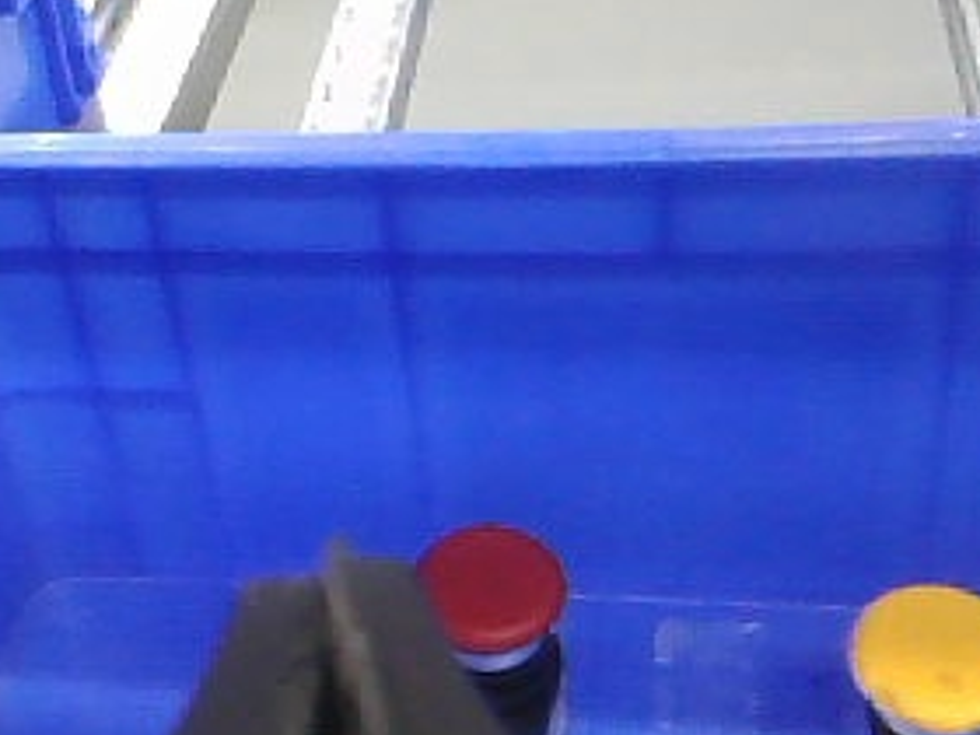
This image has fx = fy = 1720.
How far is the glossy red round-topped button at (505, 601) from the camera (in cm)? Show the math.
True size: about 3.4 cm
Edges: (470, 531), (528, 647)
Apparent size = sqrt((528 - 470)^2 + (647 - 531)^2) = 130 px
Distance = focal length * true size / apparent size = 1720 * 3.4 / 130 = 45.0 cm
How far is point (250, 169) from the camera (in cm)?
44.5
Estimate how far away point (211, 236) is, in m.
0.460
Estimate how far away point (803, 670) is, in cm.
48.8
